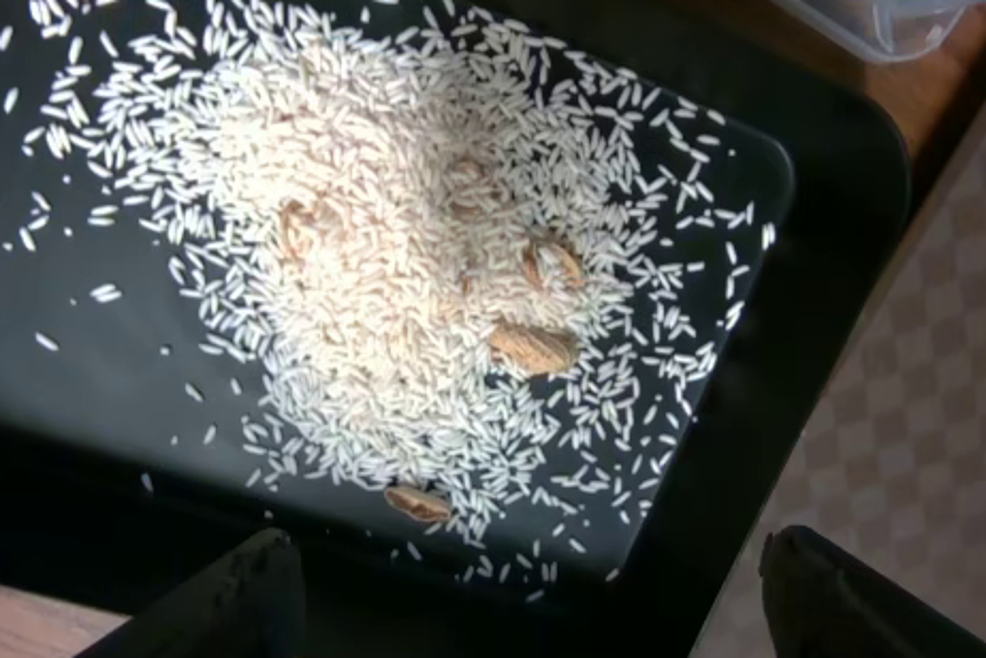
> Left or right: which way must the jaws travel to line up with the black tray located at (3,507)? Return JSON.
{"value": "left"}
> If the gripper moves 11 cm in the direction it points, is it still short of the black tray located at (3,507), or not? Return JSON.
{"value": false}
